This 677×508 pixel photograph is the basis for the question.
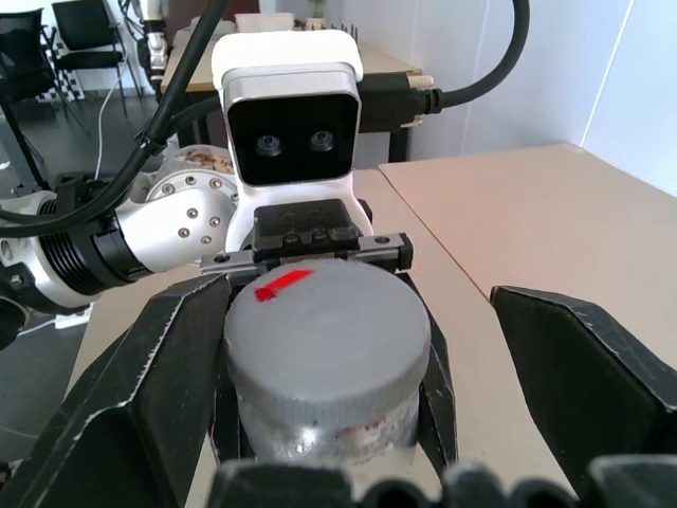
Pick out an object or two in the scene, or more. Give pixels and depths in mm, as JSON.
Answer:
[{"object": "pale grey lid", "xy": [328, 328], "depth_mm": 92}]

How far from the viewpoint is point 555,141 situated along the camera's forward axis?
0.801m

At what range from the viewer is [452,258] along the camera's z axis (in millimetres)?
492

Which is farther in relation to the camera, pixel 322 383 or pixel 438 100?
pixel 438 100

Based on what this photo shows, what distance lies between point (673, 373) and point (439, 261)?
1.412ft

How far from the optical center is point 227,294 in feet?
0.342

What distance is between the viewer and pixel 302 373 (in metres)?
0.081

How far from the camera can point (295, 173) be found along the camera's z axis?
0.488 feet

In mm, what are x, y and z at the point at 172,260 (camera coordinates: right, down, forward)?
(-86, 4, 223)

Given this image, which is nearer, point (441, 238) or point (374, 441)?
point (374, 441)

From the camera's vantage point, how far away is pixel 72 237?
208 millimetres

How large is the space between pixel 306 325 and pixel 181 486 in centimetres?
3.8

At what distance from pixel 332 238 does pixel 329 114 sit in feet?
0.133

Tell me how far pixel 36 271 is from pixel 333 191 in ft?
0.542

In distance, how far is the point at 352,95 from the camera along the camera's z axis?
0.417 feet

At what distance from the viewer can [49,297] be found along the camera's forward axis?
0.734 feet

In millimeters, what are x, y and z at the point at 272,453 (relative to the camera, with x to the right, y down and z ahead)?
(-13, 42, 88)
